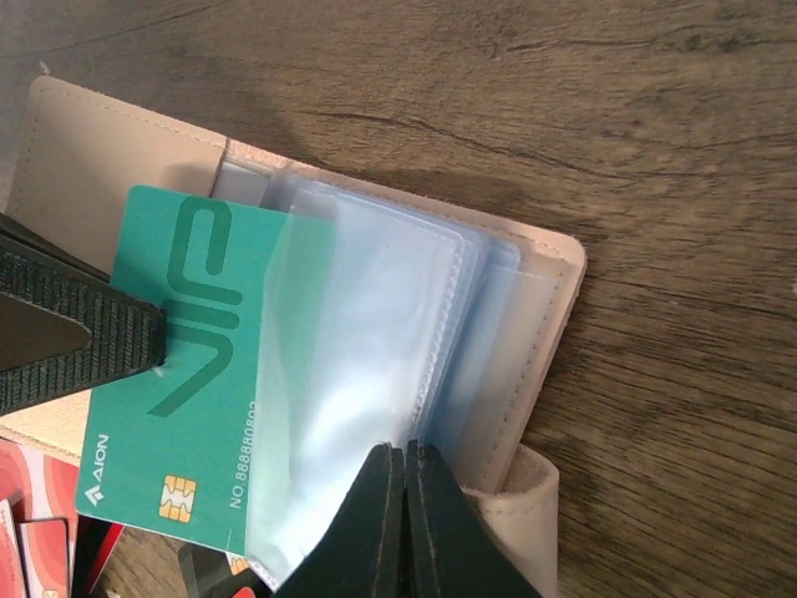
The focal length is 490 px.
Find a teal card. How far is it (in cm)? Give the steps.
Location: (167, 449)
Edges: (158, 532), (209, 200)
Size in the image = √((209 − 158)² + (532 − 200)²) = 336 px
True size ≈ 8.4 cm
Distance = focal length × true size ÷ size in the image = 490 × 8.4 ÷ 336 = 12.2 cm
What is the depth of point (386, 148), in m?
0.120
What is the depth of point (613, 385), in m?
0.087
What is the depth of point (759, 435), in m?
0.075
